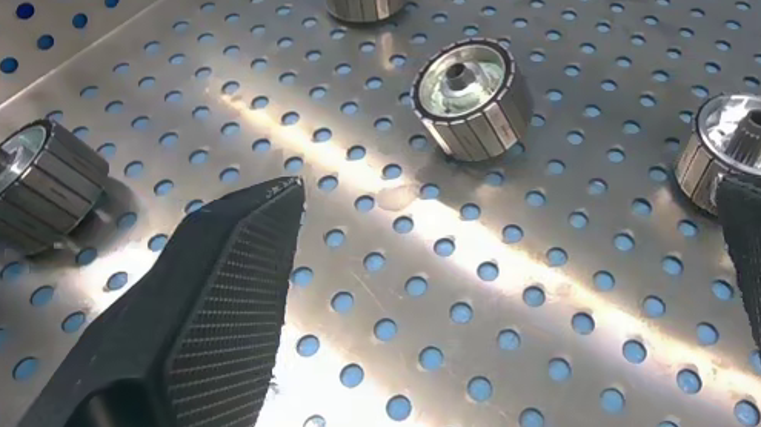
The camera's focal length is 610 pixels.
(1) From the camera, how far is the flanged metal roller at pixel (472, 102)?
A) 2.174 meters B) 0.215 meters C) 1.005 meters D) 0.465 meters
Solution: B
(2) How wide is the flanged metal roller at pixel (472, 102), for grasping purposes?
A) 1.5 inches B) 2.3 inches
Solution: A
